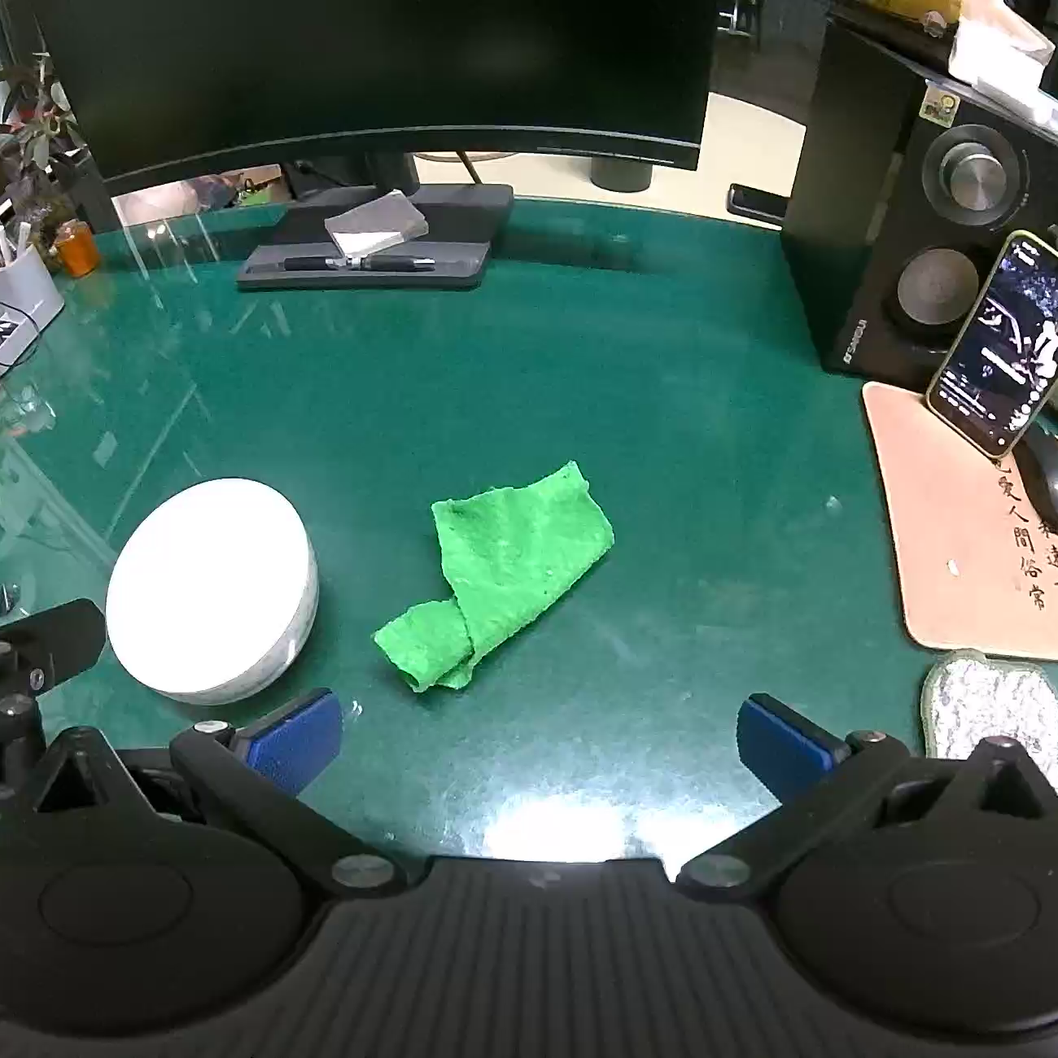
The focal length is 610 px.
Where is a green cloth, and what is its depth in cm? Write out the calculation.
Location: (517, 548)
Edges: (431, 508), (533, 619)
Apparent size = √((533 - 431)² + (619 - 508)²) = 151 px
Physical size ≈ 7.5 cm
Distance from the camera = focal length · physical size / apparent size = 610 · 7.5 / 151 = 30.3 cm
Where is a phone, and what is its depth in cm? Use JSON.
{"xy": [1019, 328], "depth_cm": 27.9}
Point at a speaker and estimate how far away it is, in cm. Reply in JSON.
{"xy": [915, 177], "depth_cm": 24.9}
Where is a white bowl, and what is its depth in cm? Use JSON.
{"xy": [214, 589], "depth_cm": 24.3}
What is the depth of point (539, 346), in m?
0.40
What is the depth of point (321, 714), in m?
0.12
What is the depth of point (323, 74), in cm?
31.2
